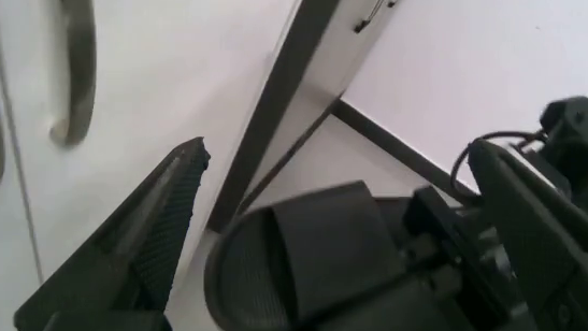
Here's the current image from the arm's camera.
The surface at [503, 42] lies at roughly 956 millimetres from the camera.
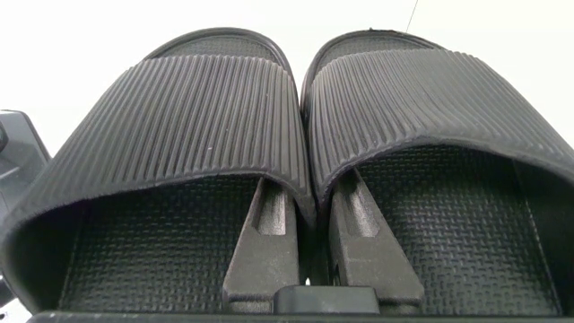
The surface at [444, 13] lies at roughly 431 millimetres from the camera.
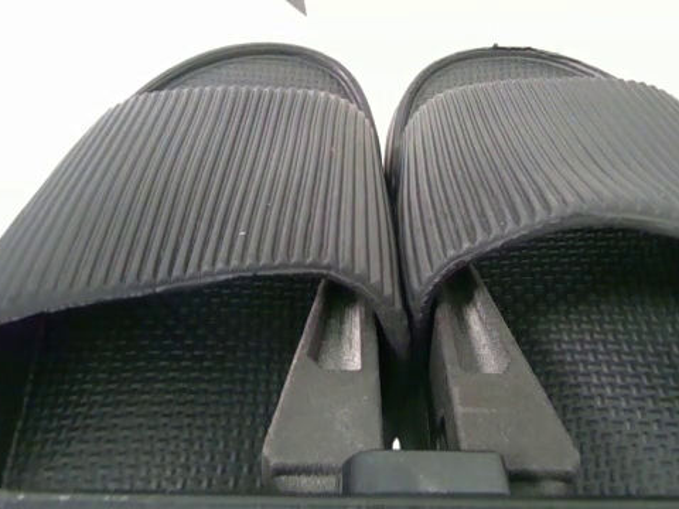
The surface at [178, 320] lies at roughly 111 millimetres from the camera.
